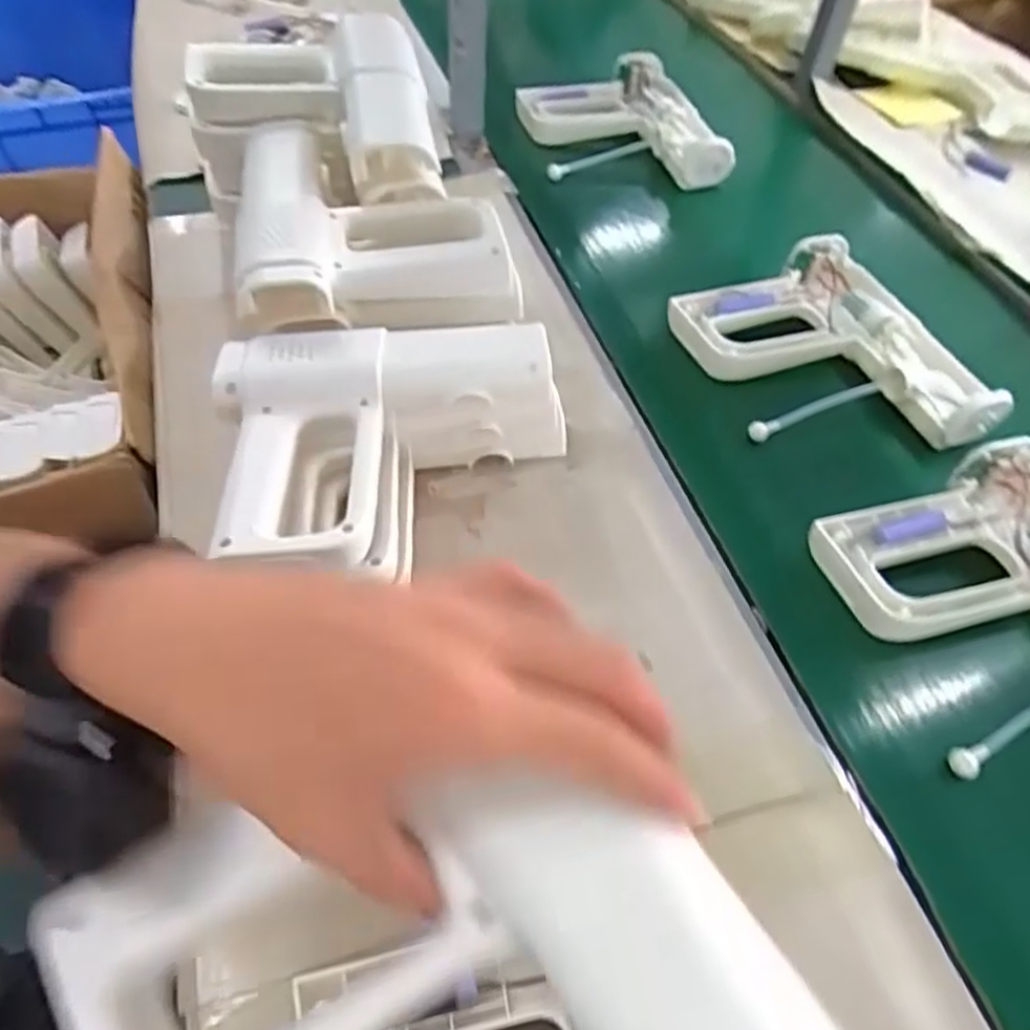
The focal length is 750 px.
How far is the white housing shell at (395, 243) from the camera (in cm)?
55.4
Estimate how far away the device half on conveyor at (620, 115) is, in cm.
82.6
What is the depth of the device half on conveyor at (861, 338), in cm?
60.7
